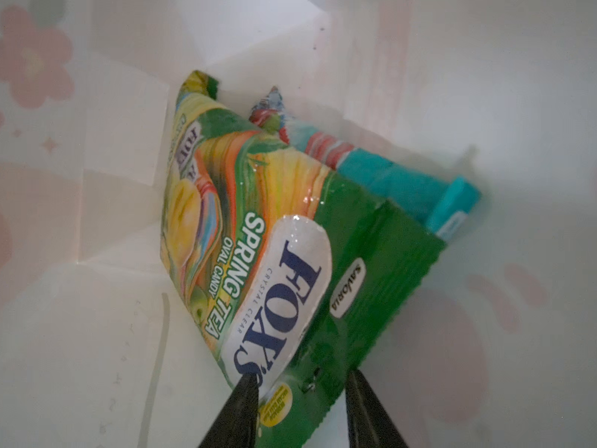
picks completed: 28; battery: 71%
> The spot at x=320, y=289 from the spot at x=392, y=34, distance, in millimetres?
Best guess: 116 mm.
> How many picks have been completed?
28 picks have been completed.
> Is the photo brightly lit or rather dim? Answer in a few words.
Rather dim
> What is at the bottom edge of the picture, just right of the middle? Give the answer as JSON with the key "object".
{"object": "dark gripper fingers"}
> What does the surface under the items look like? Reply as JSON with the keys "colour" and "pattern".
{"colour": "white", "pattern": "pale pink flowers and shapes"}
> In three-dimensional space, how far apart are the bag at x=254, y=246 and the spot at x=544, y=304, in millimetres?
105 mm
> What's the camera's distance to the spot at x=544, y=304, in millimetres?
Looks like 83 mm.
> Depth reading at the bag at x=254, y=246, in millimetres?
101 mm from the camera.
